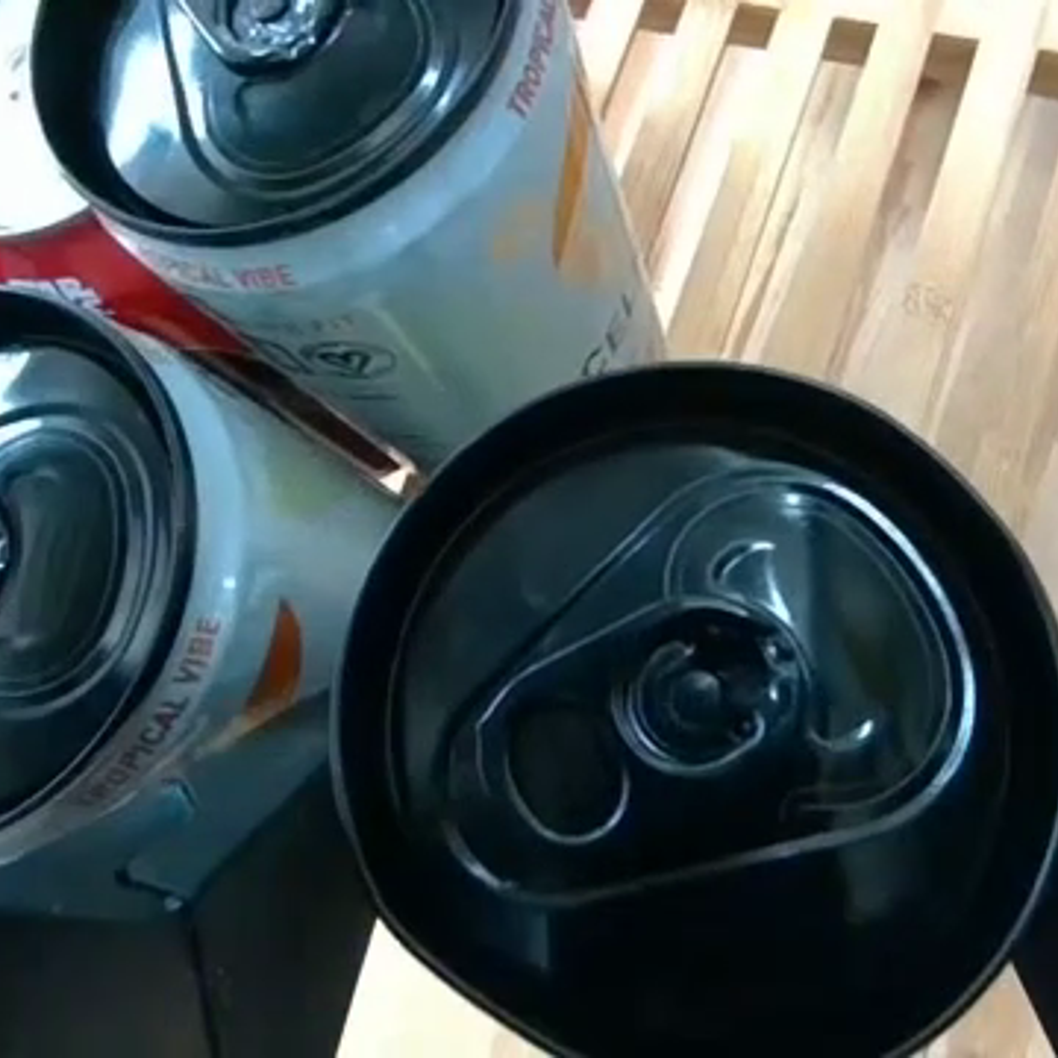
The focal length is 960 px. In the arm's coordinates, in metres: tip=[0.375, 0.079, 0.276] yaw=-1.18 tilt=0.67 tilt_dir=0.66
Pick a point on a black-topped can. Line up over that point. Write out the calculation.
Black-topped can: at (700, 700)
Where the gripper would land: (682, 702)
Error right in the picture ≈ 0.006 m
Error up in the picture ≈ -0.004 m
Picture right, in the arm's axes = (cos(yaw), sin(yaw)) = (cos(-1.18), sin(-1.18)) = (0.381, -0.925)
Picture up, in the arm's axes = (-sin(yaw), cos(yaw)) = (0.925, 0.381)
Move = error right × picture right + error up × picture up = 0.006 × (0.381, -0.925) + (-0.004) × (0.925, 0.381) = (-0.001, -0.007) m
Goal = tip + move = (0.375, 0.079) + (-0.001, -0.007) = (0.374, 0.072) m
Distance to move = √((-0.001)² + (-0.007)²) = 0.007 m
Lined up before the move (within 0.02 m)? 0.007 < 0.02, so yes
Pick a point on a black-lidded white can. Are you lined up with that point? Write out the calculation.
Black-lidded white can: at (36, 548)
Where the gripper would land: (682, 702)
Error right in the picture ≈ -0.052 m
Error up in the picture ≈ 0.011 m
Picture right, in the arm's axes = (cos(yaw), sin(yaw)) = (cos(-1.18), sin(-1.18)) = (0.381, -0.925)
Picture up, in the arm's axes = (-sin(yaw), cos(yaw)) = (0.925, 0.381)
Move = error right × picture right + error up × picture up = -0.052 × (0.381, -0.925) + 0.011 × (0.925, 0.381) = (-0.010, 0.052) m
Goal = tip + move = (0.375, 0.079) + (-0.010, 0.052) = (0.365, 0.131) m
Distance to move = √((-0.010)² + 0.052²) = 0.053 m
Lined up (within 0.02 m)? 0.053 ≥ 0.02, so no
